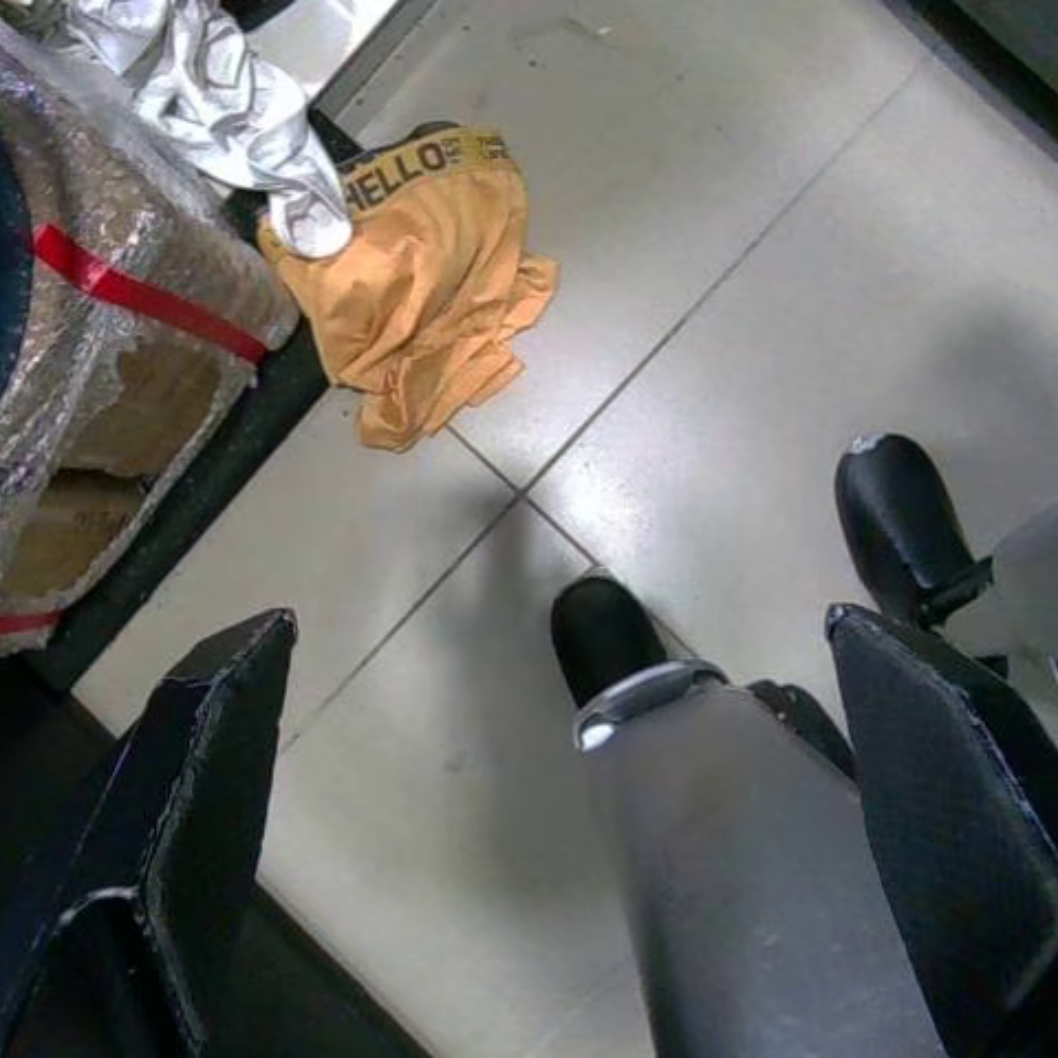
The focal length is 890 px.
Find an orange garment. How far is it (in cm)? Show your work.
Position in the image: (419, 307)
Endpoints: (365, 163), (488, 394)
Size in the image = √((488 − 365)² + (394 − 163)²) = 262 px
Actual size ≈ 17.5 cm
Depth = focal length × actual size ÷ size in the image = 890 × 17.5 ÷ 262 = 59.4 cm
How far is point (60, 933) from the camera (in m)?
0.063
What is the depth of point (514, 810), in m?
0.651
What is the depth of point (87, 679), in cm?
67.0
